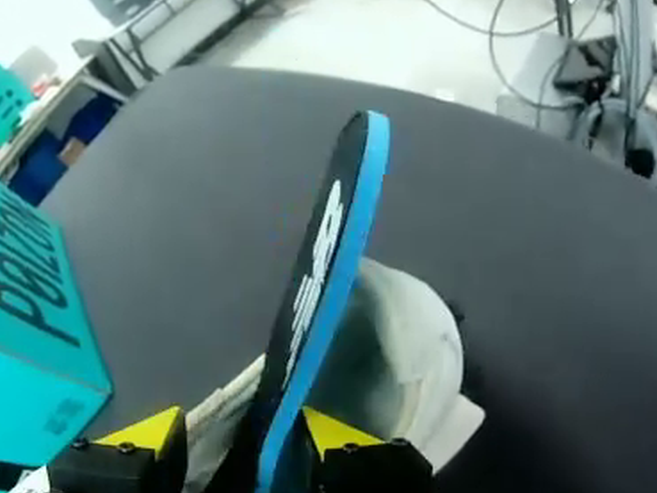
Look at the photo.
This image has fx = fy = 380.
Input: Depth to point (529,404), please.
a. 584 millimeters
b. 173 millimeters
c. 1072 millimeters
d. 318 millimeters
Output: b
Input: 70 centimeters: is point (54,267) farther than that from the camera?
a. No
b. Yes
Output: a
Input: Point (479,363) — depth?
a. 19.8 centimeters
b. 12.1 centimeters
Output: a
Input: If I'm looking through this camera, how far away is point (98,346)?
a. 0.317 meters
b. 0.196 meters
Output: a
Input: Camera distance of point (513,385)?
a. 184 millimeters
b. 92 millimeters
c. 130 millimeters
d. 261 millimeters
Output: a
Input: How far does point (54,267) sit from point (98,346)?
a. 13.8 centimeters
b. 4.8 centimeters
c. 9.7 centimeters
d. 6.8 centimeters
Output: a
